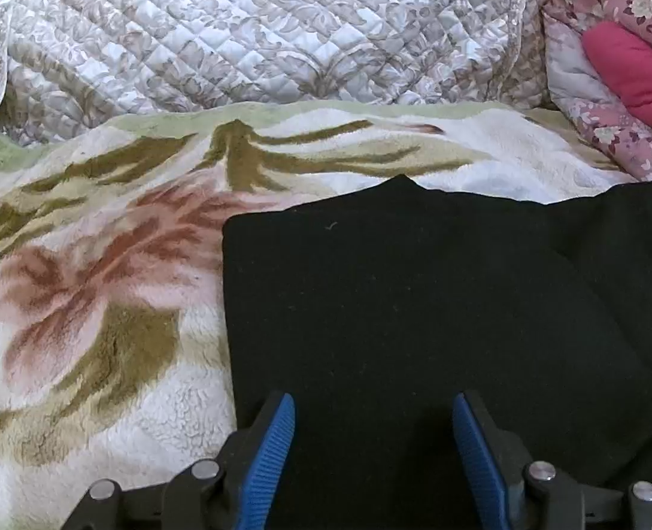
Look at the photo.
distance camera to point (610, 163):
372 mm
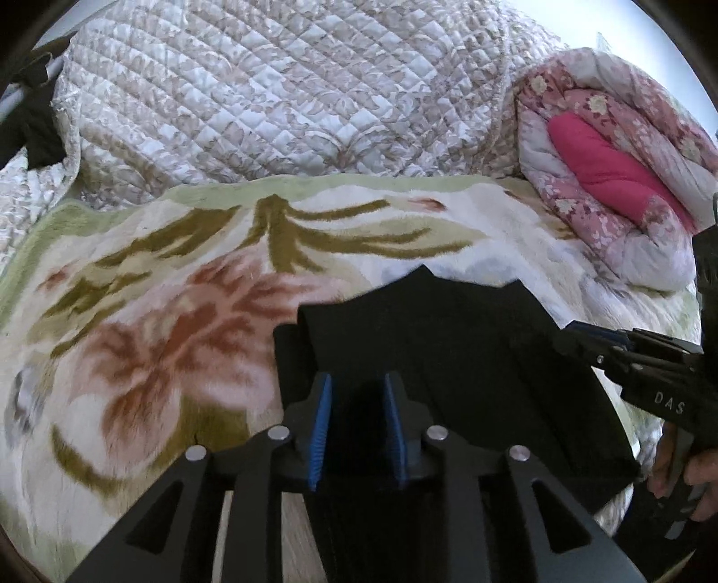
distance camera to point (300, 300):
214 mm
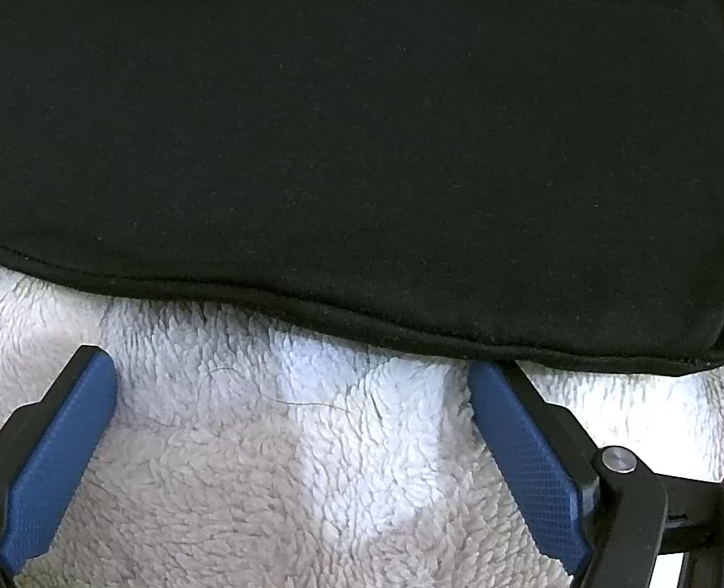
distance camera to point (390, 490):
102 mm
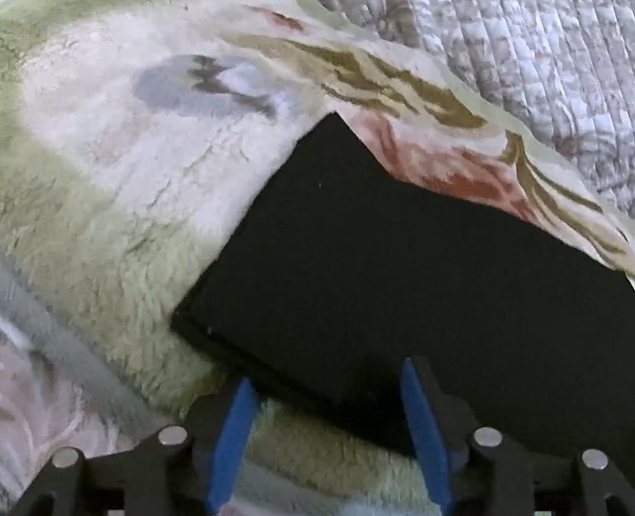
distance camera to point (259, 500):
95 mm
